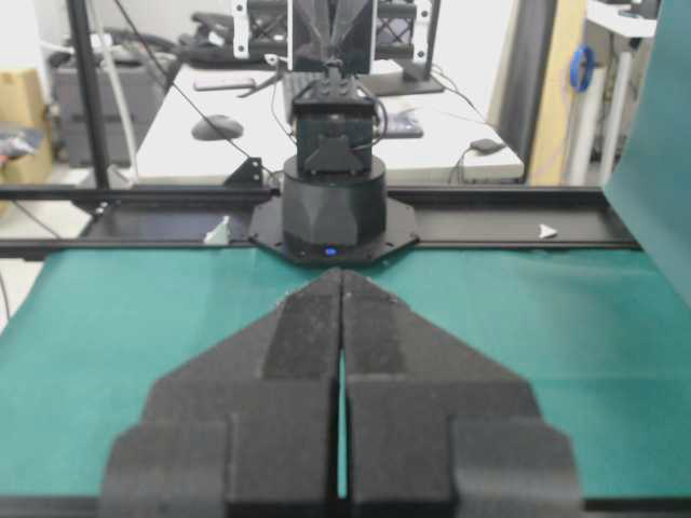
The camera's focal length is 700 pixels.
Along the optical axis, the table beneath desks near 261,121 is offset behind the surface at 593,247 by 43.0 cm.
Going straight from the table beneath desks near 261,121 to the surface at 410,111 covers 28.1 cm.
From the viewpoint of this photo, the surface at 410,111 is 131.9 cm away.
